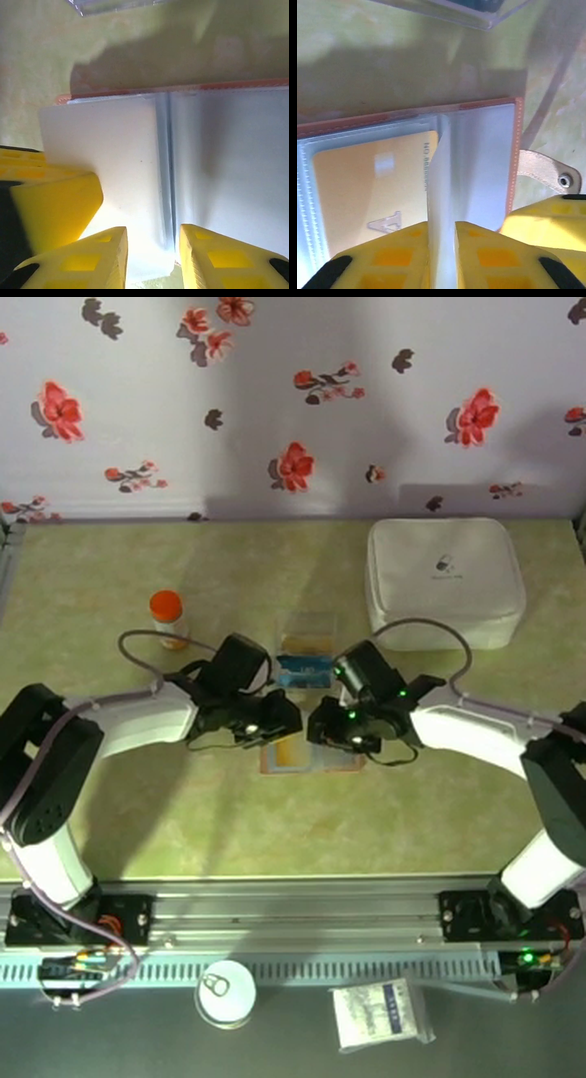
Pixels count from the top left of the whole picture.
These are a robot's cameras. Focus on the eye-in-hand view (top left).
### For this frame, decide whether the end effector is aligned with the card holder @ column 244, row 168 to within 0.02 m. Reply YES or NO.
NO

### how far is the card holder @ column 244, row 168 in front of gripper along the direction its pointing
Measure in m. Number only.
0.019

